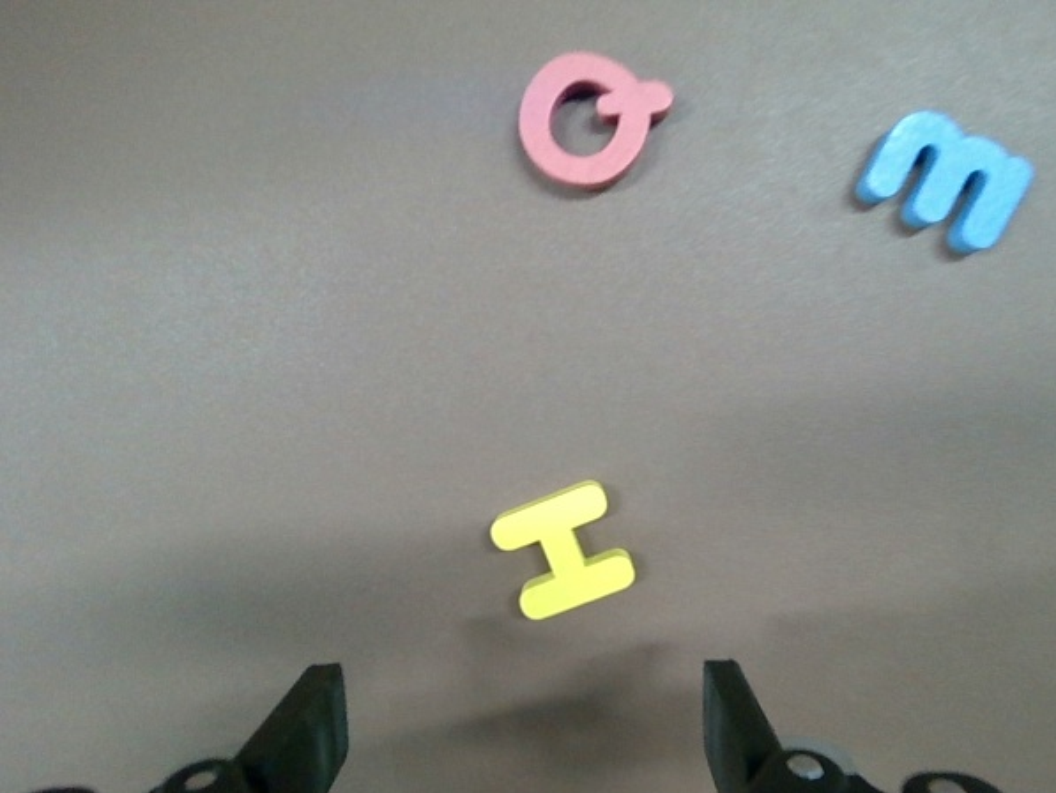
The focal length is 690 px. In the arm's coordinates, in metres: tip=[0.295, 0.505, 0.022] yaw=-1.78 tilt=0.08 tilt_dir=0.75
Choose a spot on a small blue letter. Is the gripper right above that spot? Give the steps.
Small blue letter: pixel (961, 160)
Where the gripper would land: (537, 631)
Error right in the picture: about 0.111 m
Error up in the picture: about 0.125 m
Picture right, in the arm's axes = (cos(yaw), sin(yaw)) = (cos(-1.78), sin(-1.78)) = (-0.208, -0.978)
Picture up, in the arm's axes = (-sin(yaw), cos(yaw)) = (0.978, -0.208)
Move = error right * picture right + error up * picture up = 0.111 * (-0.208, -0.978) + 0.125 * (0.978, -0.208) = (0.099, -0.135) m
Target = tip + move = (0.295, 0.505) + (0.099, -0.135) = (0.394, 0.370) m
Length of the move = sqrt(0.099^2 + (-0.135)^2) = 0.167 m
Lined up (within 0.02 m)? 0.167 >= 0.02, so no
